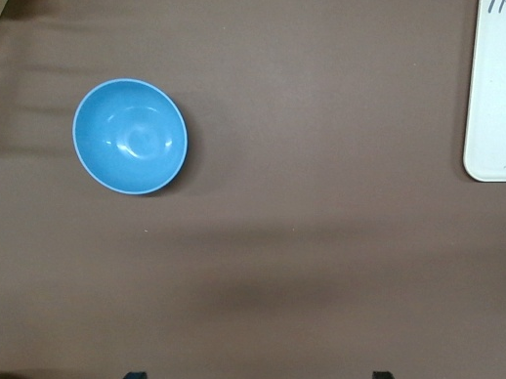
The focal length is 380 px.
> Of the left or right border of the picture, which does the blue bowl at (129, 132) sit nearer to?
left
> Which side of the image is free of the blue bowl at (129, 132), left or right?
right
